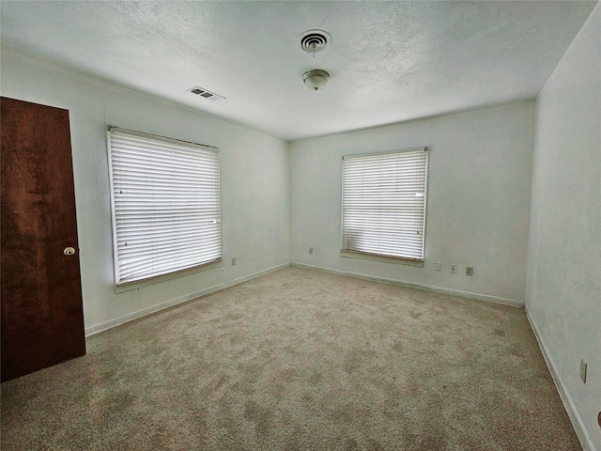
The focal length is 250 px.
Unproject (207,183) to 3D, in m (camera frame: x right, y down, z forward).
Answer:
(-1.34, -0.60, 3.56)

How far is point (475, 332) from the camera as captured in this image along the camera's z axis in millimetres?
2537

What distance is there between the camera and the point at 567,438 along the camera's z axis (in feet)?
4.58

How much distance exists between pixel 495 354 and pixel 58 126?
13.6 ft

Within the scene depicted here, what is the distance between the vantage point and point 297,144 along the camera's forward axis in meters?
4.95

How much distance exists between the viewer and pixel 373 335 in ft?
8.15

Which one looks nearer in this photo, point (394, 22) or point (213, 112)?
point (394, 22)

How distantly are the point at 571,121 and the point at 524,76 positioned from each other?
2.89 feet

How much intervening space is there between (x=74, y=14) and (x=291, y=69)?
1.51 m

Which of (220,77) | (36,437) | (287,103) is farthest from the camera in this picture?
(287,103)

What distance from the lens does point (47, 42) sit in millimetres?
1883

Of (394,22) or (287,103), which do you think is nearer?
(394,22)

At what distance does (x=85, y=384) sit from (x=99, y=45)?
256 centimetres

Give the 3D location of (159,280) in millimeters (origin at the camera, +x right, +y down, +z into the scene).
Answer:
(-1743, 678, 3064)

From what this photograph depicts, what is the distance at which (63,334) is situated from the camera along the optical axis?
82.5 inches

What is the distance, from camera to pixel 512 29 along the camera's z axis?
1706 millimetres

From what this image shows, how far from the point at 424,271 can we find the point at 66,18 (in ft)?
14.8

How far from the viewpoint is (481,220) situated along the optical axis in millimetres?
3309

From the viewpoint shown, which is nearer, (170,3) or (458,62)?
(170,3)

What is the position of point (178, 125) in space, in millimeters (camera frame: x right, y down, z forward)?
(-1556, -1279, 3178)

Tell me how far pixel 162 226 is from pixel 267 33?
2398mm

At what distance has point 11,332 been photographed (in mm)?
1870

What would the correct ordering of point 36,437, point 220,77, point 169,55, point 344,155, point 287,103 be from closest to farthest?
point 36,437
point 169,55
point 220,77
point 287,103
point 344,155
